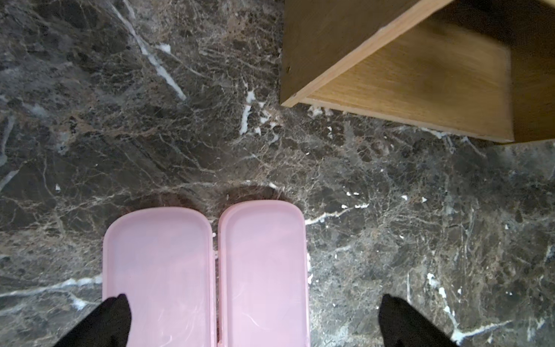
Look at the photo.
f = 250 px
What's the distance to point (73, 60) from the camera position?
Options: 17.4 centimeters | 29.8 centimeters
17.4 centimeters
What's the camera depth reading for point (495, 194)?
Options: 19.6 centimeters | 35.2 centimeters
35.2 centimeters
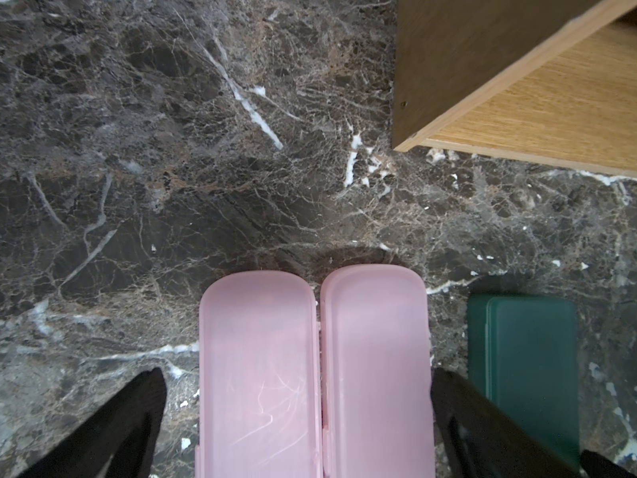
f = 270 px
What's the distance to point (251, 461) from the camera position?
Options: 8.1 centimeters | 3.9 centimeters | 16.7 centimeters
16.7 centimeters
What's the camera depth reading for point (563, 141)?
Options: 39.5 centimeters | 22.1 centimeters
22.1 centimeters
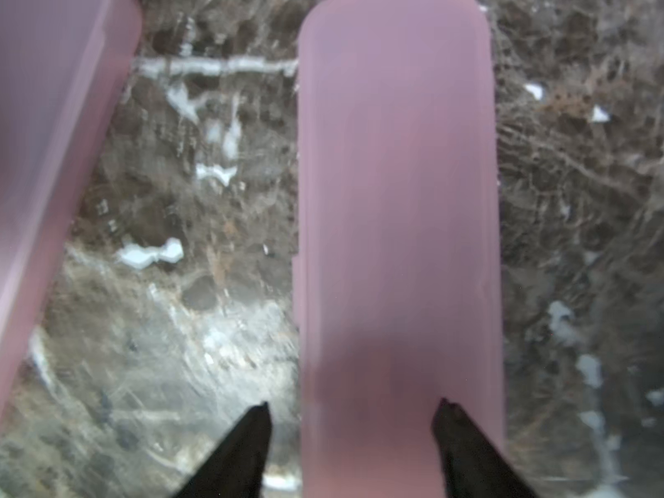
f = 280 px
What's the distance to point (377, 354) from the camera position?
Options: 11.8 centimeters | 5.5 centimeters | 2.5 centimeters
11.8 centimeters
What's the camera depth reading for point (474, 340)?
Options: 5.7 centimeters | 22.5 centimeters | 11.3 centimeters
11.3 centimeters
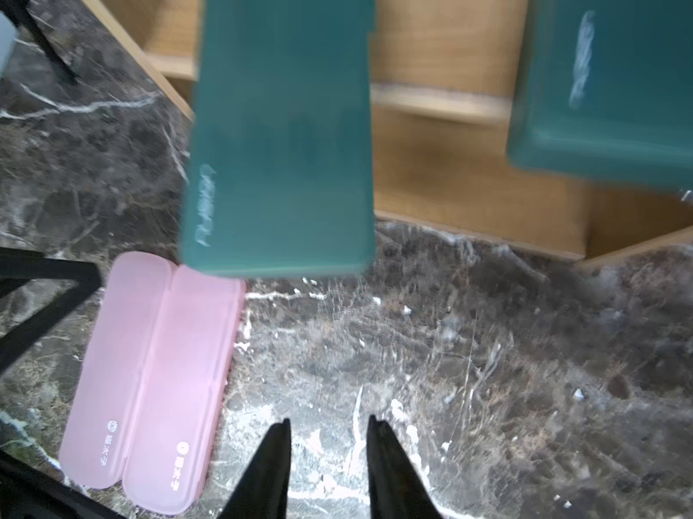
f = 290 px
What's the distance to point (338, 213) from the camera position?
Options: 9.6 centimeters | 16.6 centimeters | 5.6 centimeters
9.6 centimeters
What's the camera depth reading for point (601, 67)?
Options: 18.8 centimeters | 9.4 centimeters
9.4 centimeters
